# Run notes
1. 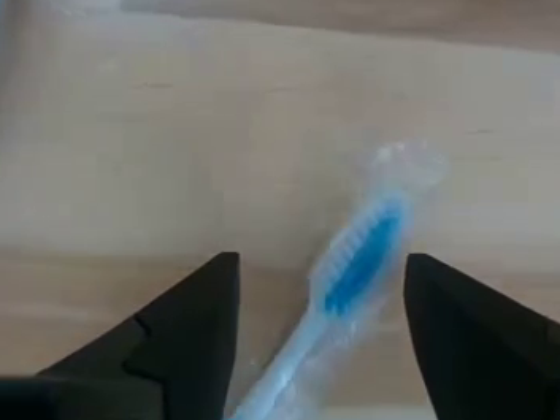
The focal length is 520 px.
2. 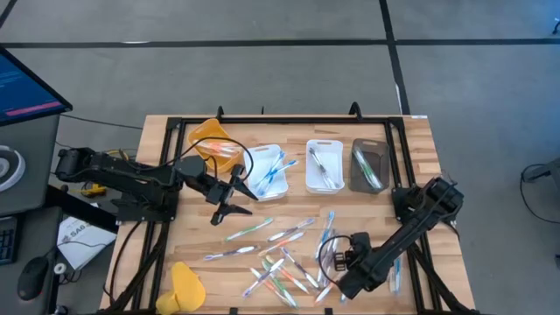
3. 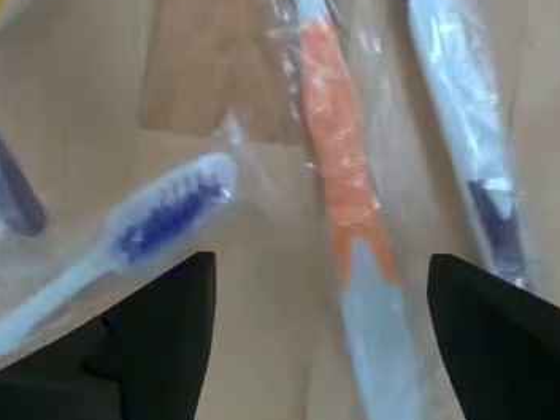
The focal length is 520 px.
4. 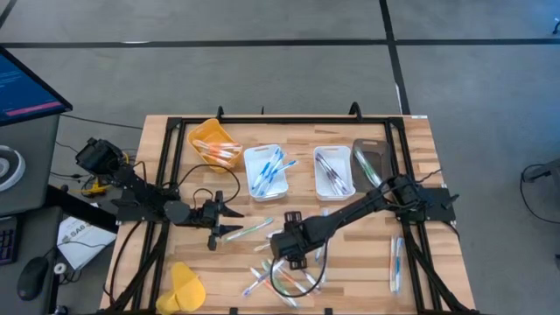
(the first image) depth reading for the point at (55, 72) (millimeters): 107
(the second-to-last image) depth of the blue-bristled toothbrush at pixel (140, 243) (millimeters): 114
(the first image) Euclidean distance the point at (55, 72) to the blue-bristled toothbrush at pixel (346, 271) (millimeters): 78
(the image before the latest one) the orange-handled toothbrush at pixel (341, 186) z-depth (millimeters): 123
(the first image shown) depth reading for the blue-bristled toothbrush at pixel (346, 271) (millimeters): 123
